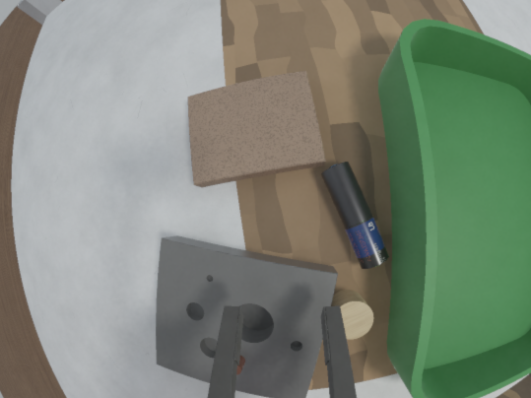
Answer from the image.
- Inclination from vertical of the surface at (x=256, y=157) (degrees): 90 deg
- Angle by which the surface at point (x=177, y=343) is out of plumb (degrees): 90 deg
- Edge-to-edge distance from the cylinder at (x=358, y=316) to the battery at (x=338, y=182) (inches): 0.7 inches
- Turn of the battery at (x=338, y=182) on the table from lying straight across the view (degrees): 66 deg
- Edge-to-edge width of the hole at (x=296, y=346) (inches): 0.3 inches
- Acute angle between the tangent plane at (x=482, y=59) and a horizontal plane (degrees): 90 deg
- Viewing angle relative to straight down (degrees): 9 deg
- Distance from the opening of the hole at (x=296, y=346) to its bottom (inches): 0.2 inches
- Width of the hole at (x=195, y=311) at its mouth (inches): 0.5 inches
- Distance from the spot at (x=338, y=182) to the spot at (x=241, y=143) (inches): 2.7 inches
